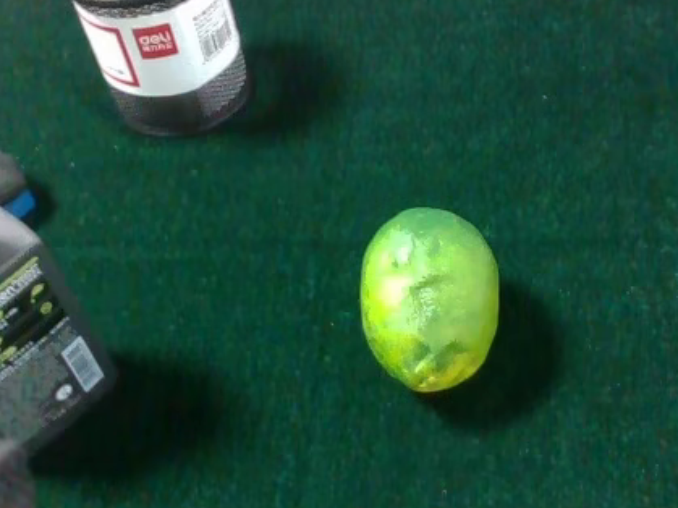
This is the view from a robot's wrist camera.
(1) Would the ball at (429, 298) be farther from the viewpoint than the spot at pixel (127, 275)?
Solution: No
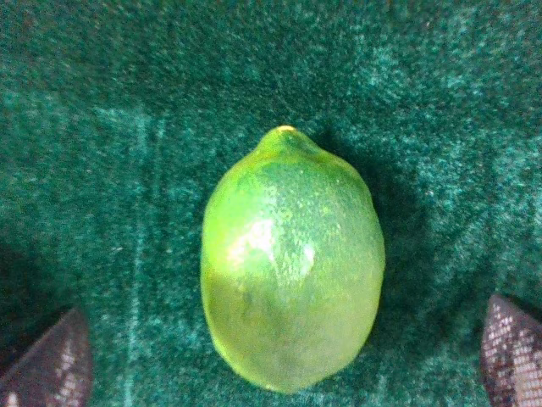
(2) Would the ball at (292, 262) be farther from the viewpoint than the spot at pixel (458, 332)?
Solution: No
